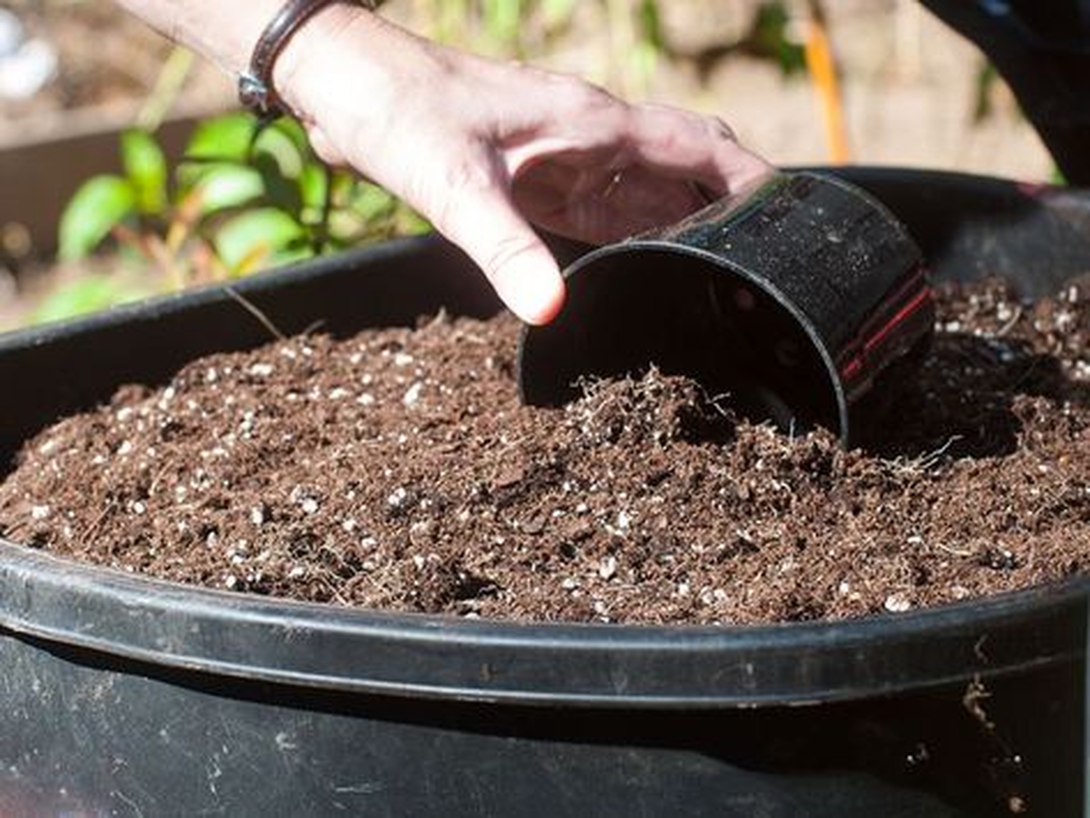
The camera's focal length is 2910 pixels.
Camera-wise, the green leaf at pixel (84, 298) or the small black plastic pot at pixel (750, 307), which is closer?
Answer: small black plastic pot
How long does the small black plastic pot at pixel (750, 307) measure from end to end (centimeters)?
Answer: 13.0
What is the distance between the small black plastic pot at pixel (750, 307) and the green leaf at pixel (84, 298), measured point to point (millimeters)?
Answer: 403
